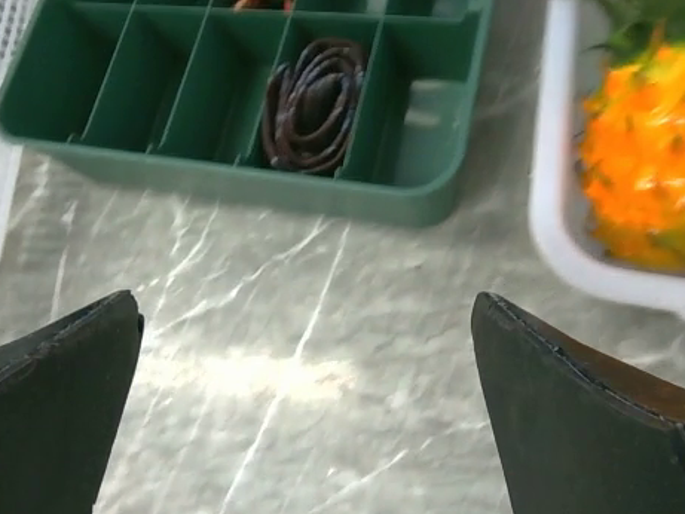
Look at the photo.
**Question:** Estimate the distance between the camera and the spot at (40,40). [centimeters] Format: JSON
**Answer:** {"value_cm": 39.3}

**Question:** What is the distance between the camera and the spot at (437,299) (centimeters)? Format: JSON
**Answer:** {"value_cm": 36.2}

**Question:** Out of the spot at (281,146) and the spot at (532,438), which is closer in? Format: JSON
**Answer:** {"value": "spot at (532,438)"}

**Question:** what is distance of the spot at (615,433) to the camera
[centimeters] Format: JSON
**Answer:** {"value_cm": 7.9}

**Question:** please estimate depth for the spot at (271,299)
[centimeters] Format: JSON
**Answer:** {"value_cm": 38.5}

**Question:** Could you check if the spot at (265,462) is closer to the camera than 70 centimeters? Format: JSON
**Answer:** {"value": true}

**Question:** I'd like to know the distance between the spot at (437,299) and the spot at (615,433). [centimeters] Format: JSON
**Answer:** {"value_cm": 28.4}

